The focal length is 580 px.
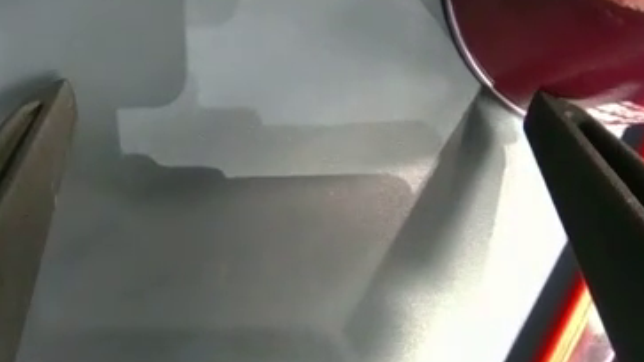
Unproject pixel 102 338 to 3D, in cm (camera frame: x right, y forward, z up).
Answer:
(-4.8, 12.5, -3.4)

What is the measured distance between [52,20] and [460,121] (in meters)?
0.10

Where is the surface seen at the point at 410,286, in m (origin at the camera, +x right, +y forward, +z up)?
(0.020, 0.142, -0.025)

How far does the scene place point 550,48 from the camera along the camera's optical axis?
0.12m

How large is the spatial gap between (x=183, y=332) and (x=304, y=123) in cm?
5.4

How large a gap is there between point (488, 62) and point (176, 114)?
0.07 m

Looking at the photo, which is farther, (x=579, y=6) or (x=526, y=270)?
(x=526, y=270)

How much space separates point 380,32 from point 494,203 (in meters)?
0.05

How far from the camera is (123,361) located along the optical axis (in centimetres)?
12.7

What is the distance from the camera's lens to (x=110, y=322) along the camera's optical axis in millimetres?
126

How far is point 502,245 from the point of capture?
0.15 meters

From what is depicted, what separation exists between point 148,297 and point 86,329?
15 mm

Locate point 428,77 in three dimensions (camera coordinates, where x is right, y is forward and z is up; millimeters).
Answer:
(25, 142, 25)

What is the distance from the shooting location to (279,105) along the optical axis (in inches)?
5.28

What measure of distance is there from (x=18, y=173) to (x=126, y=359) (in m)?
0.05

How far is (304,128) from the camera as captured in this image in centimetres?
13.6

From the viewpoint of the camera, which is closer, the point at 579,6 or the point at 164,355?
the point at 579,6

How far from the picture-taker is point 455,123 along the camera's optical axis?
5.64 inches

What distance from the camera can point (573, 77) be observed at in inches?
4.86

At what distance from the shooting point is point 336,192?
13.7 cm
